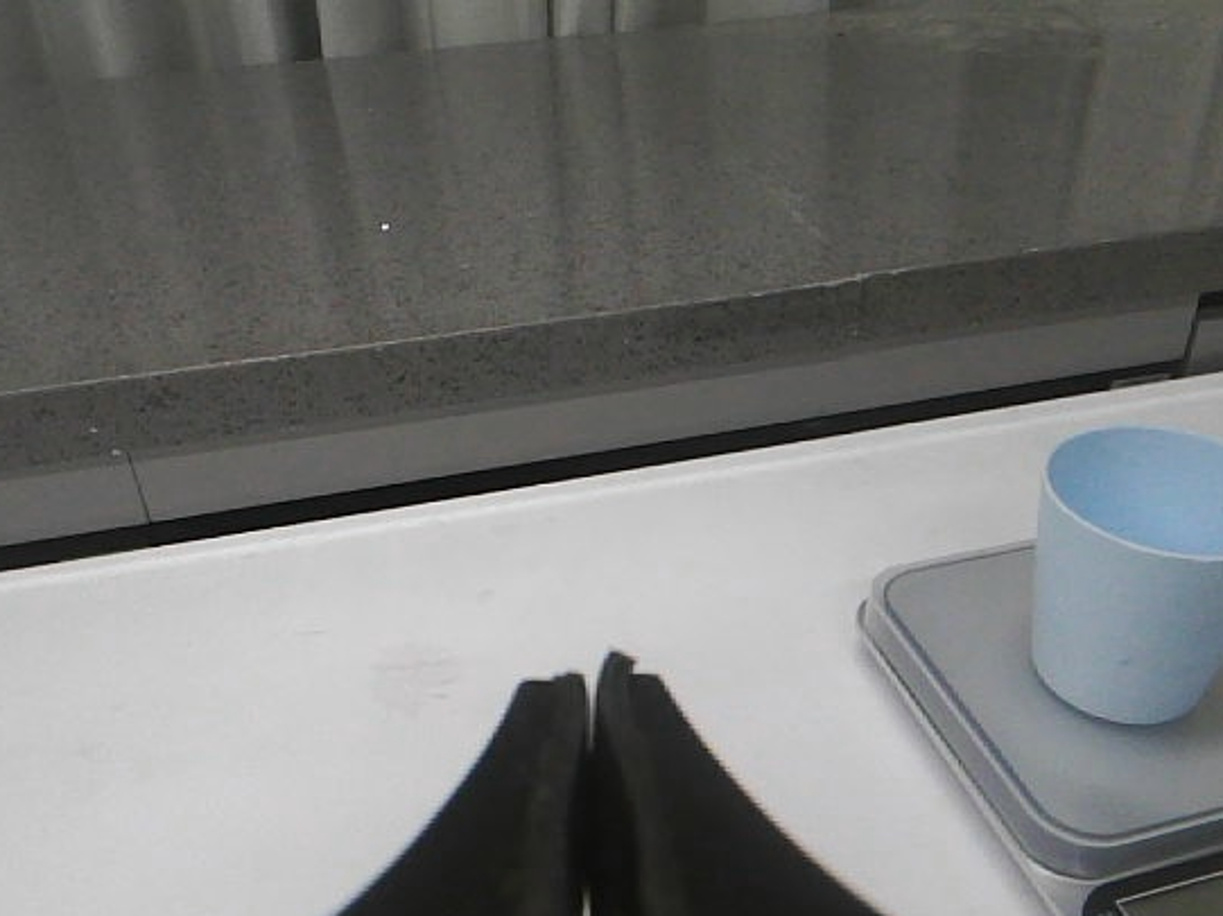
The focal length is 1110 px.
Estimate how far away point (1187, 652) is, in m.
0.357
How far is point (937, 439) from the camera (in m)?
0.613
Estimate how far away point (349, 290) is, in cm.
58.0
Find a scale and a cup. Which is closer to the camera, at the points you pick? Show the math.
Scale: at (1160, 837), depth: about 34.8 cm
Cup: at (1165, 530), depth: about 39.2 cm
Compare the depths: 34.8 < 39.2
Closer to the camera: scale
